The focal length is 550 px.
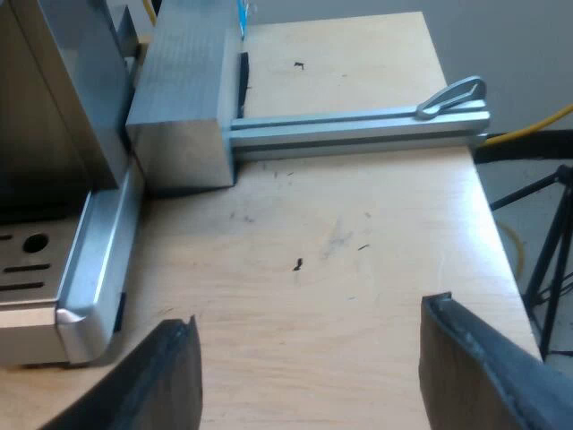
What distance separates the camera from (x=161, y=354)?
0.321 feet

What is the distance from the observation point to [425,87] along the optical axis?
59.1cm

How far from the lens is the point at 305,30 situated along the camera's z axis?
2.279ft

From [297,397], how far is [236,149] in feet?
0.817

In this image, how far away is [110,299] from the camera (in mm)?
391

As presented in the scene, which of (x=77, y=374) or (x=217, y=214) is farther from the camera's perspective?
(x=217, y=214)

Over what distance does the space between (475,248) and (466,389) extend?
361mm

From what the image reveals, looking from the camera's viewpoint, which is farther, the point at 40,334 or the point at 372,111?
the point at 372,111

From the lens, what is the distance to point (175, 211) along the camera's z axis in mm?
494

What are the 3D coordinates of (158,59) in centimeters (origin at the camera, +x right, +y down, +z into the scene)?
(-12.8, -15.6, 51.9)

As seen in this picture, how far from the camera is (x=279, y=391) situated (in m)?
0.369

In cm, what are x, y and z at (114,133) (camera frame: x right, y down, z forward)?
(-14.5, -7.3, 44.0)

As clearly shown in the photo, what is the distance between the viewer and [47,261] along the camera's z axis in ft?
1.273

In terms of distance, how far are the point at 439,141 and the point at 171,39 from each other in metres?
0.279

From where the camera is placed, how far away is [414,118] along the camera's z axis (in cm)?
50.9

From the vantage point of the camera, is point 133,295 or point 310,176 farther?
point 310,176

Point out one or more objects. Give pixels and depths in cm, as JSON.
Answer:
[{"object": "metal rail", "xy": [358, 125], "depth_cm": 50.8}]

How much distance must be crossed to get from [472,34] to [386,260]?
3.530ft
